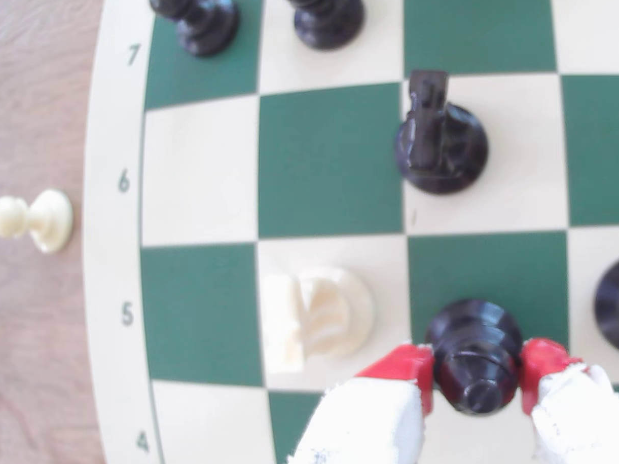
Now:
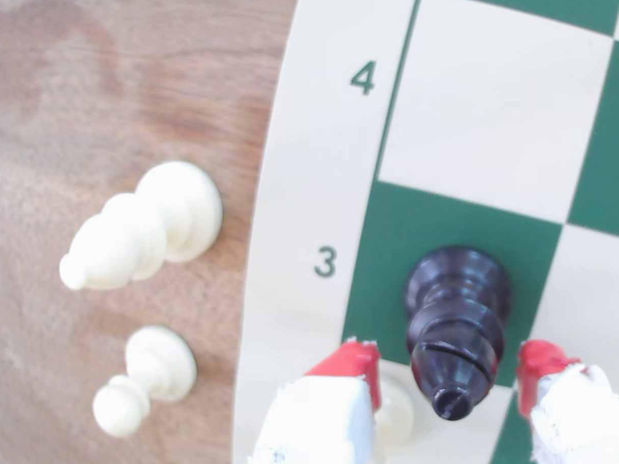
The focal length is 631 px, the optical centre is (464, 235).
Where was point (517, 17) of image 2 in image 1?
[205, 392]
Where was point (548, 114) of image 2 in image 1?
[244, 453]
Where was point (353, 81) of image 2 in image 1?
[139, 446]
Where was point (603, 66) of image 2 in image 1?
[266, 413]
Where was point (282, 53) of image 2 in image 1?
[102, 430]
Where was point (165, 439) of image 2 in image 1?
out of view
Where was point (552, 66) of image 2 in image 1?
[235, 421]
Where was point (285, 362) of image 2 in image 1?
out of view
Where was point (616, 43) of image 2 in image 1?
[269, 395]
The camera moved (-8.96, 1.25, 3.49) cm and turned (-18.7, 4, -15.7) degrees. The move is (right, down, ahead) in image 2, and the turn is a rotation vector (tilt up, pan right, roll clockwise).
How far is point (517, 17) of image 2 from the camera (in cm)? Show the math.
Same point in image 1: (205, 392)
Lens distortion: too large to triangulate
Depth ≈ 10.9 cm
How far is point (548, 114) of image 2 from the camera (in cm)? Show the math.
Same point in image 1: (244, 453)
Lens distortion: too large to triangulate
Depth ≈ 11.4 cm
